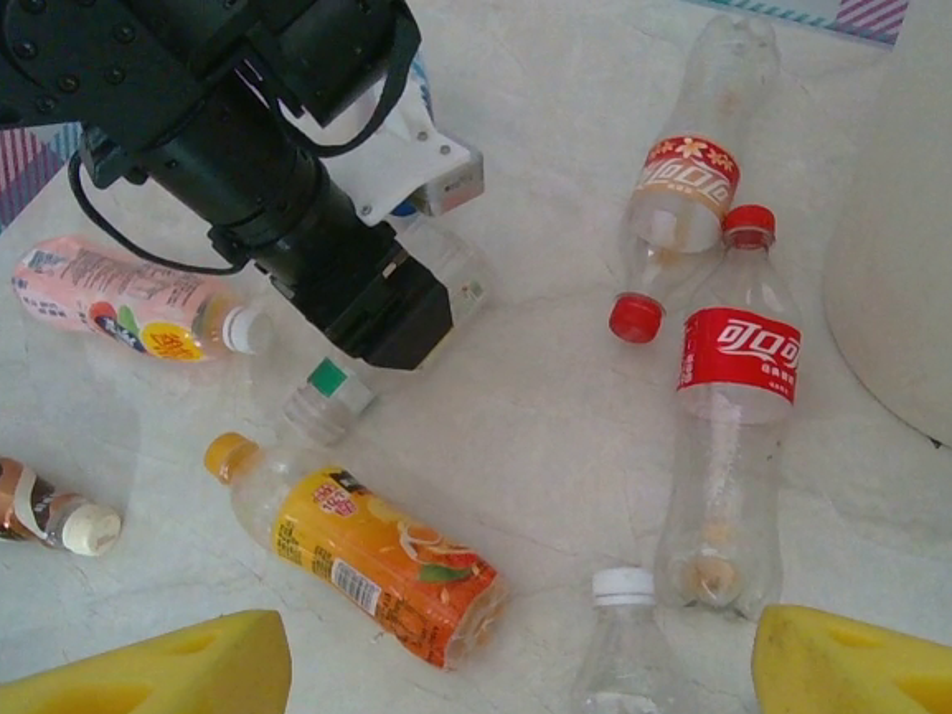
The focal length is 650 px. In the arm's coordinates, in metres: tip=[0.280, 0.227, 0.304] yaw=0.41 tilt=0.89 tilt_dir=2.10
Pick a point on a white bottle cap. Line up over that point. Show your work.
White bottle cap: at (617, 586)
Spot straight below the gripper: (595, 676)
Offset right in the picture ≈ 0.014 m
Offset up in the picture ≈ 0.042 m
Picture right, in the arm's axes = (cos(yaw), sin(yaw)) = (cos(0.41), sin(0.41)) = (0.917, 0.399)
Picture up, in the arm's axes = (-sin(yaw), cos(yaw)) = (-0.399, 0.917)
Move = offset right × picture right + offset up × picture up = 0.014 × (0.917, 0.399) + 0.042 × (-0.399, 0.917) = (-0.004, 0.044) m
New position = tip + move = (0.280, 0.227) + (-0.004, 0.044) = (0.276, 0.271) m
Length of the move = √((-0.004)² + 0.044²) = 0.044 m
Lined up already (within 0.02 m)? 0.044 ≥ 0.02, so no
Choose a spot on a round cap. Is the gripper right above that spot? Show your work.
Round cap: at (93, 526)
Spot straight below the gripper: (595, 676)
Offset right in the picture ≈ -0.319 m
Offset up in the picture ≈ 0.093 m
Picture right, in the arm's axes = (cos(yaw), sin(yaw)) = (cos(0.41), sin(0.41)) = (0.917, 0.399)
Picture up, in the arm's axes = (-sin(yaw), cos(yaw)) = (-0.399, 0.917)
Move = offset right × picture right + offset up × picture up = -0.319 × (0.917, 0.399) + 0.093 × (-0.399, 0.917) = (-0.330, -0.042) m
New position = tip + move = (0.280, 0.227) + (-0.330, -0.042) = (-0.050, 0.185) m
Length of the move = √((-0.330)² + (-0.042)²) = 0.333 m
Lined up (within 0.02 m)? 0.333 ≥ 0.02, so no
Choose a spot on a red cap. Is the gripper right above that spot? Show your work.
Red cap: at (636, 320)
Spot straight below the gripper: (595, 676)
Offset right in the picture ≈ 0.037 m
Offset up in the picture ≈ 0.195 m
Picture right, in the arm's axes = (cos(yaw), sin(yaw)) = (cos(0.41), sin(0.41)) = (0.917, 0.399)
Picture up, in the arm's axes = (-sin(yaw), cos(yaw)) = (-0.399, 0.917)
Move = offset right × picture right + offset up × picture up = 0.037 × (0.917, 0.399) + 0.195 × (-0.399, 0.917) = (-0.044, 0.194) m
New position = tip + move = (0.280, 0.227) + (-0.044, 0.194) = (0.236, 0.421) m
Length of the move = √((-0.044)² + 0.194²) = 0.199 m
Lined up (within 0.02 m)? 0.199 ≥ 0.02, so no
